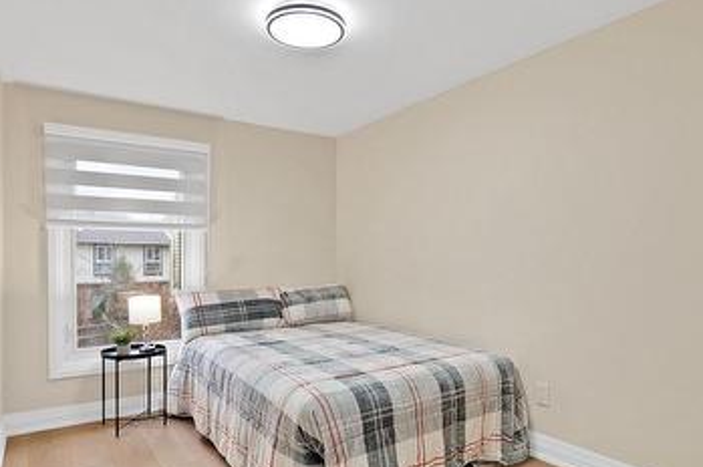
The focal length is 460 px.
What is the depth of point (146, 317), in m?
3.139
